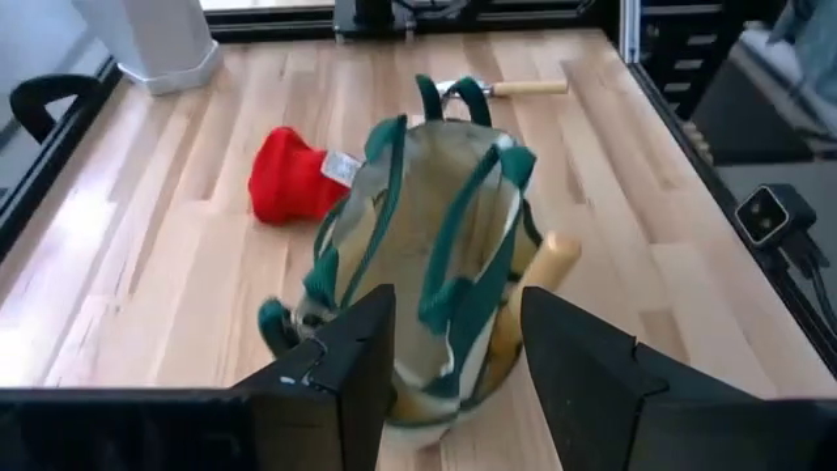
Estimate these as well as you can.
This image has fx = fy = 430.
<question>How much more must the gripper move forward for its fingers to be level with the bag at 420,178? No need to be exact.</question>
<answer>Estimated 8 in.</answer>
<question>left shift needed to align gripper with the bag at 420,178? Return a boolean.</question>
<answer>True</answer>
